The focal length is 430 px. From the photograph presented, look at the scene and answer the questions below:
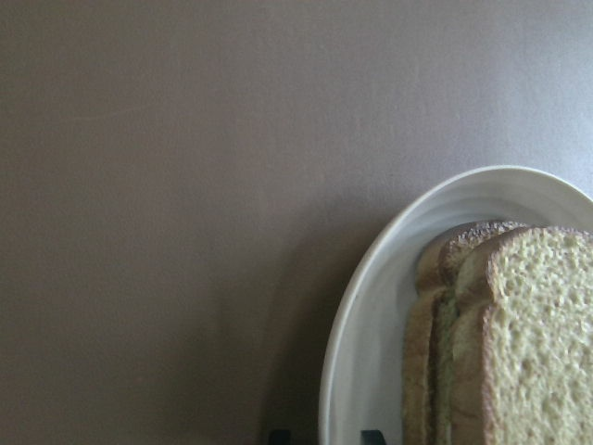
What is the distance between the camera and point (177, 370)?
0.497 feet

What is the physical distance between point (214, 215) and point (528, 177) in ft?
0.466

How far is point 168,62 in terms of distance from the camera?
16.2 centimetres

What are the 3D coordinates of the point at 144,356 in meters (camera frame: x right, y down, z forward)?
(-0.052, 0.045, 0.148)

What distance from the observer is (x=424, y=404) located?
0.167 m

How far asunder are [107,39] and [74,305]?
94 millimetres

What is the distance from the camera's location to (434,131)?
211 millimetres

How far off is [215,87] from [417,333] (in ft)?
0.419

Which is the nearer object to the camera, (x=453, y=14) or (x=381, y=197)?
(x=381, y=197)

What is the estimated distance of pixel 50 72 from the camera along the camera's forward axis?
14.6 centimetres

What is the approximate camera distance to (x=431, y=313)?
0.172m

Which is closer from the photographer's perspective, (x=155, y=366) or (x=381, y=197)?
(x=155, y=366)

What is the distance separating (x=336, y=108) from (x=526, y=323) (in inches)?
4.48

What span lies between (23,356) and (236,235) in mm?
79

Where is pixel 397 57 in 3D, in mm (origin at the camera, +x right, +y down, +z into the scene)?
(48, -81, 207)

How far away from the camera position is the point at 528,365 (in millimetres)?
151

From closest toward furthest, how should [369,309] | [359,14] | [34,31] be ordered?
1. [34,31]
2. [369,309]
3. [359,14]

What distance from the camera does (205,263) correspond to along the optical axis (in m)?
0.159

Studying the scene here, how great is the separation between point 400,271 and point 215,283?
79 mm

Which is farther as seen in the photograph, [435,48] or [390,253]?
[435,48]

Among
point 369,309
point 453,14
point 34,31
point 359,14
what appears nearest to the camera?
point 34,31

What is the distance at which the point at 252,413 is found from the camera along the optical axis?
0.160 m

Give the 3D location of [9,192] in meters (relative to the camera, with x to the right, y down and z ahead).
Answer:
(-0.092, -0.010, 0.137)
